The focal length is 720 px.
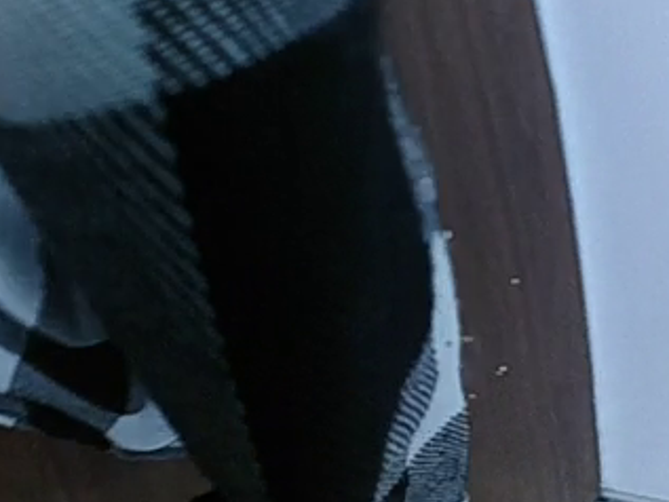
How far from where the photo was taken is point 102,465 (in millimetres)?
258

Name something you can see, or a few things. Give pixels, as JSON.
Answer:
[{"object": "shirt", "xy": [228, 98]}]

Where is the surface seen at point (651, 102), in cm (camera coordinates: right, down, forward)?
(23.2, -10.4, 48.1)

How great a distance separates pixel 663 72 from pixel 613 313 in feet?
0.69

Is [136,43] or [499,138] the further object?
[499,138]

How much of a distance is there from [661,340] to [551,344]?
120 mm

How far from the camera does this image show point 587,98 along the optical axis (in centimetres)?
51.3

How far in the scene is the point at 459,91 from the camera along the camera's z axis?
1.335 ft

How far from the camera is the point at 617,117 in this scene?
0.50 meters

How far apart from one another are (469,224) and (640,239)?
19.7 cm

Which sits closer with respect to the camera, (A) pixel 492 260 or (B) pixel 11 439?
(B) pixel 11 439

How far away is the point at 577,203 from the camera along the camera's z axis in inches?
21.80

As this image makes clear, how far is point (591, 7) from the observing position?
48.0 centimetres

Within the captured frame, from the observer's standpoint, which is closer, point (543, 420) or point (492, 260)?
point (492, 260)

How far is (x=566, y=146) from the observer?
1.755 ft

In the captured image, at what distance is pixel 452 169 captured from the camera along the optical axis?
1.327 feet

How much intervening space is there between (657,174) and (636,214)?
3.9 cm

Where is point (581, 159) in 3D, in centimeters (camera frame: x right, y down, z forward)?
(19.4, -7.0, 53.8)
